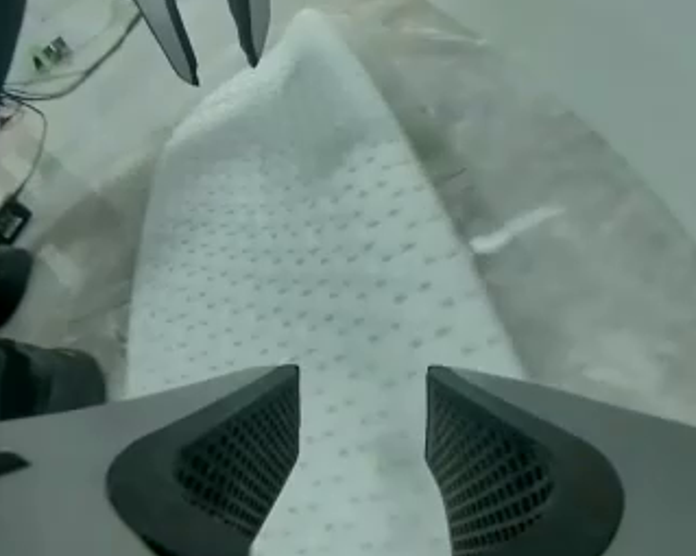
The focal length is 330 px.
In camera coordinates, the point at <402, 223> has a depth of 8.6 in.
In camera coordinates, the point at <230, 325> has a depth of 9.3 in.
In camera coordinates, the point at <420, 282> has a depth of 7.9 in.
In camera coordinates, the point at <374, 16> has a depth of 15.0 in.
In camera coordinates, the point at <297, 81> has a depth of 12.5 in.
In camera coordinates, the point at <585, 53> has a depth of 6.9 in.
